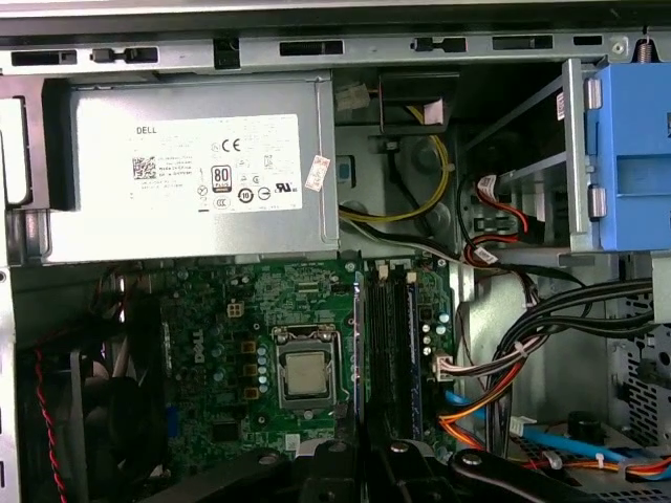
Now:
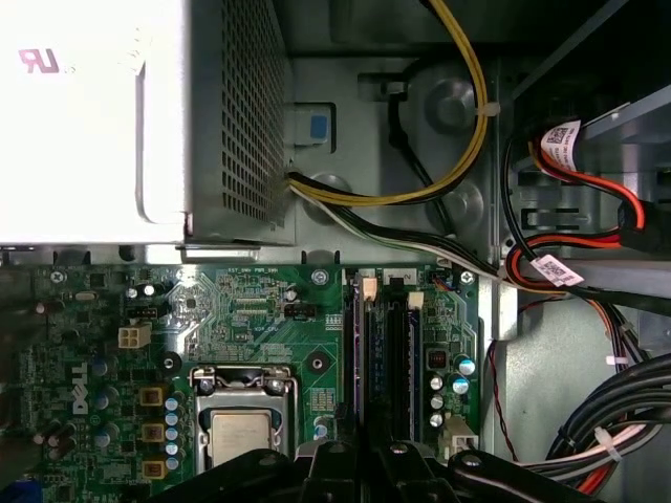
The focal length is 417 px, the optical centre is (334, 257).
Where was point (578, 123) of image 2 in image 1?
[495, 176]
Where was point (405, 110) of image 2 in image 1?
[398, 158]
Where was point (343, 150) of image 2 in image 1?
[360, 185]
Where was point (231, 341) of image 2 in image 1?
[295, 310]
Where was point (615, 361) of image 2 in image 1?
[526, 305]
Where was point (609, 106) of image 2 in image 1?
[508, 169]
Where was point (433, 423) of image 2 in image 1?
[425, 353]
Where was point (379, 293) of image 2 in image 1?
[389, 275]
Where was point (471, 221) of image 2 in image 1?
[443, 227]
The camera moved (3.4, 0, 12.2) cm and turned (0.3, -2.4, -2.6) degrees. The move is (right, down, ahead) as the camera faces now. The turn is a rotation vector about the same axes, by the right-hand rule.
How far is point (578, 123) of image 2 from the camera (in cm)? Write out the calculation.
In image 1: (495, 176)
Lens distortion: small
Without the rotation = (495, 176) rotated by (-0.3, 2.4, 2.6) degrees = (519, 185)
Disparity in y = 185 - 123 = 62 px
Pixels from centre = 185 - 257 = -72 px
Depth = (focal length * move down - pixels from centre * move ahead) / disparity = (417 * 0 - (-72) * 12.2) / 62 = (0 - (-878.4)) / 62 = 878.4 / 62 = 14.2 cm
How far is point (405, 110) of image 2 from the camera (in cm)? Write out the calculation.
In image 1: (398, 158)
Lens distortion: small
Without the rotation = (398, 158) rotated by (-0.3, 2.4, 2.6) degrees = (420, 163)
Disparity in y = 163 - 110 = 53 px
Pixels from centre = 163 - 257 = -94 px
Depth = (focal length * move down - pixels from centre * move ahead) / disparity = (417 * 0 - (-94) * 12.2) / 53 = (0 - (-1146.8)) / 53 = 1146.8 / 53 = 21.6 cm
